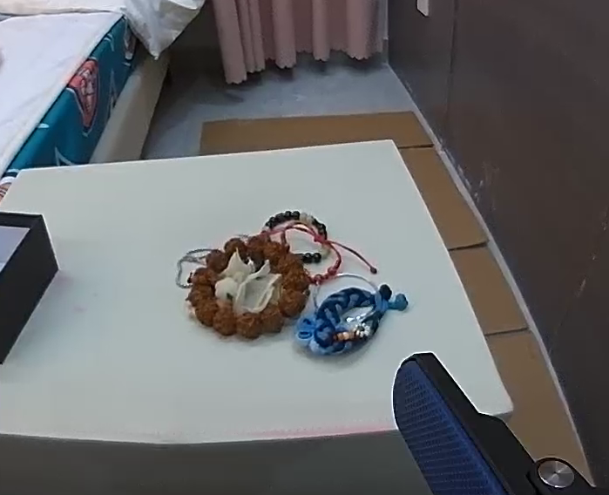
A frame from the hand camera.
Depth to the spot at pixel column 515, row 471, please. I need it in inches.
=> 3.1 inches
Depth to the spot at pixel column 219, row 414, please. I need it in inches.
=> 13.1 inches
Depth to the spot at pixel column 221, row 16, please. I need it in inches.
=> 63.5 inches
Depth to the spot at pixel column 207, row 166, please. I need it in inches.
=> 22.7 inches
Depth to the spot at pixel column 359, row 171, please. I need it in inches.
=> 22.1 inches
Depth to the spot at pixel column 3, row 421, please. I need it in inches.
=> 12.2 inches
